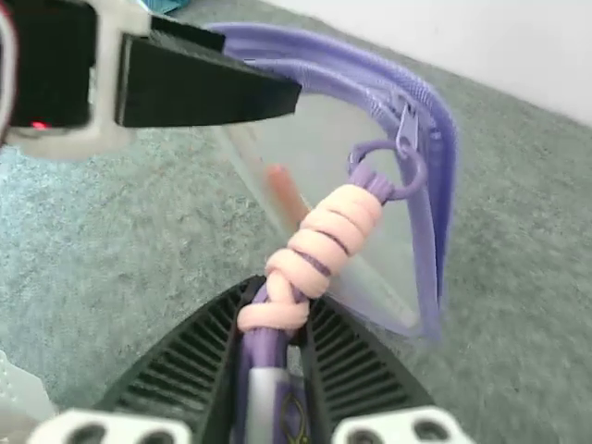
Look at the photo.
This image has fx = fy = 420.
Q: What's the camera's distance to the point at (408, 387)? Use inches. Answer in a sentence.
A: Along the camera's viewing axis, the point at (408, 387) is 3.4in out.
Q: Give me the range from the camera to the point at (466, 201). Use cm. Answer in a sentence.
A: Seen from the camera, the point at (466, 201) lies at a depth of 38.2cm.
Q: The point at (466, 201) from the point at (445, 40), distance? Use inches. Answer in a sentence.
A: The straight-line distance between the point at (466, 201) and the point at (445, 40) is 8.0in.
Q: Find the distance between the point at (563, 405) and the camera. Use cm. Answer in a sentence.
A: Measured from the camera, the point at (563, 405) is 28.6cm away.
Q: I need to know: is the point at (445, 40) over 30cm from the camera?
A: yes
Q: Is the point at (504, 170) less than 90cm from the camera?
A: yes
